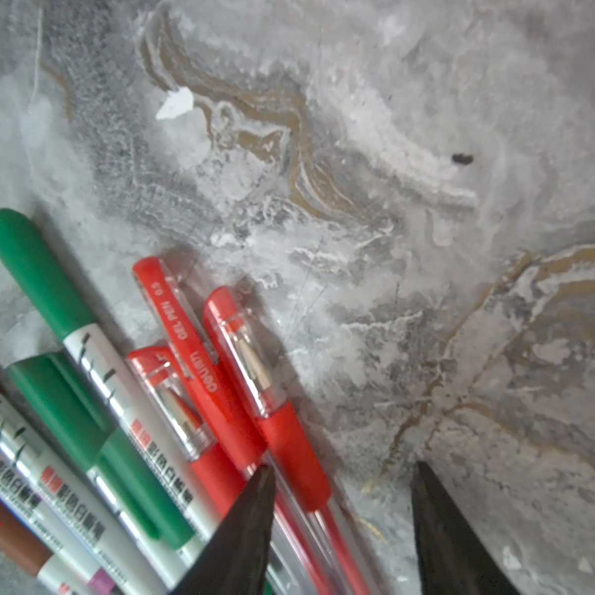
Input: camera to the green cap at (12,236) distance pls
Tell me briefly.
Output: It's roughly 10.3 cm from the lens.
Input: camera to the red pen at (247,366) distance pls
Tell me briefly.
Output: It's roughly 9.6 cm from the lens.
Input: camera to the red rubber grip at (283,432) distance pls
Tell me briefly.
Output: It's roughly 9.7 cm from the lens.
Input: how big is the red rubber grip at (283,432) lengthwise
Tell me briefly.
Output: around 3.0 cm
Input: I'd like to know the distance between the red rubber grip at (283,432) and the red pen at (247,366). Tell me briefly.
Output: roughly 2.1 cm
